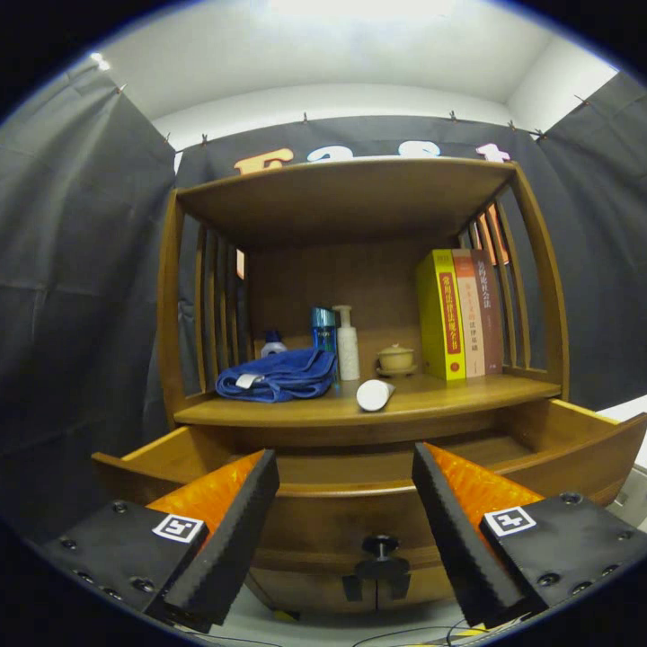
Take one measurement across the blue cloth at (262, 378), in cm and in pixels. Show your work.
True span ~ 20.1 cm
Edges: (216, 384), (332, 370)
Span in pixels = sqrt((332 - 216)**2 + (384 - 370)**2) = 117 px
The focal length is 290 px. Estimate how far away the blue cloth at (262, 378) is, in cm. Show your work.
Distance = focal length * true span / span in pixels = 290 * 20.1 / 117 = 49.8 cm
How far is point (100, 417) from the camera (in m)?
0.642
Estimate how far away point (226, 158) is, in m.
1.351
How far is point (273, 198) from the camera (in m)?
0.464
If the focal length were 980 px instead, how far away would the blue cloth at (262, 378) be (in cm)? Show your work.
Distance = focal length * true span / span in pixels = 980 * 20.1 / 117 = 168.4 cm
